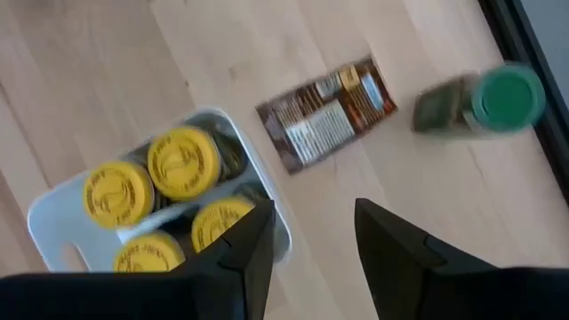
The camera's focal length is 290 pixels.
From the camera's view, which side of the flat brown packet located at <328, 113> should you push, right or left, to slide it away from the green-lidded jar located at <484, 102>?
Right.
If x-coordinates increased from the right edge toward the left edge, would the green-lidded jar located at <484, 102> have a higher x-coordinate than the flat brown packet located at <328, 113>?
No.
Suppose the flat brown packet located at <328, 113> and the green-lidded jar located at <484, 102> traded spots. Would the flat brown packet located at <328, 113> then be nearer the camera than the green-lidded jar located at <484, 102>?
Yes.
